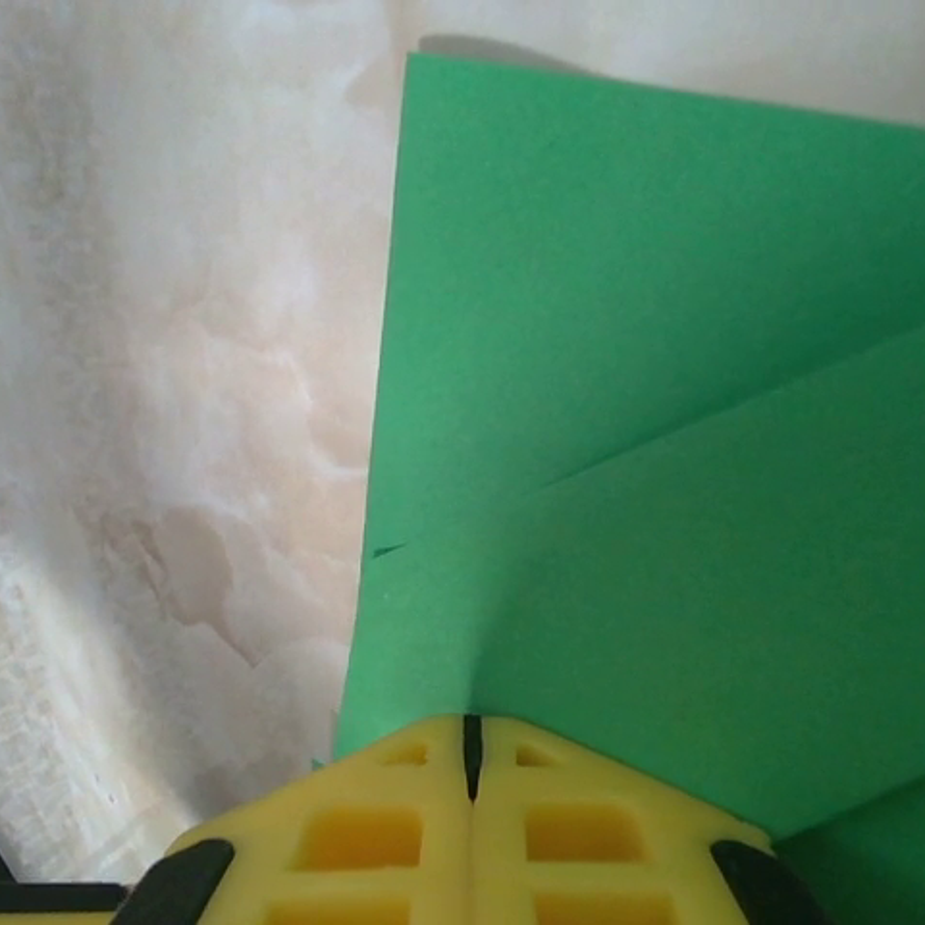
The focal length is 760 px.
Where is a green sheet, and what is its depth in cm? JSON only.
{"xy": [731, 467], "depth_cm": 6.3}
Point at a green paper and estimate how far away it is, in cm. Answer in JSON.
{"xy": [623, 259], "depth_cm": 6.4}
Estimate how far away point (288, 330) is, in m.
0.102
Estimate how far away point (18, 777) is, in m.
0.333
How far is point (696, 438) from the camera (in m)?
0.064
